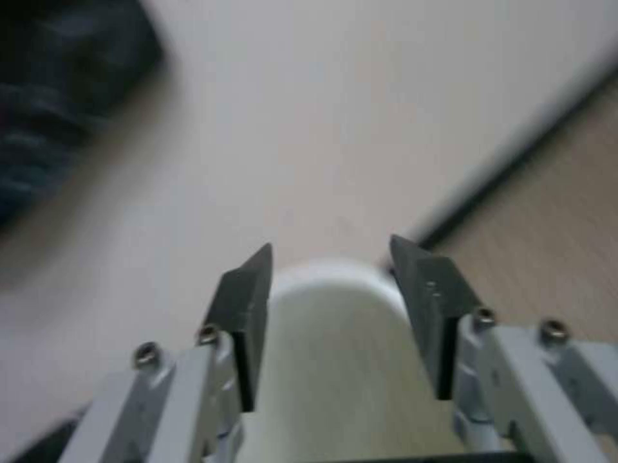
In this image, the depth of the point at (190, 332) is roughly 49.0 centimetres.
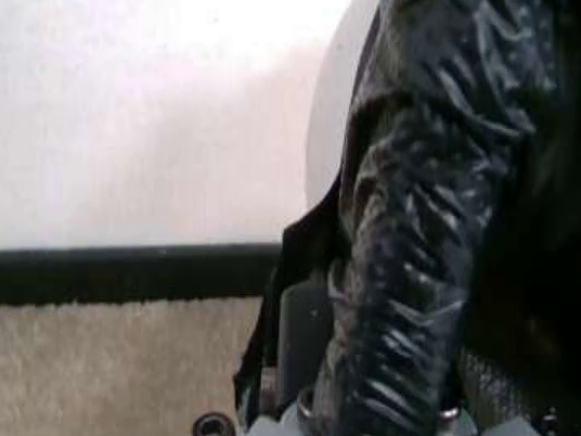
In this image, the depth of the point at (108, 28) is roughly 40.6 centimetres.
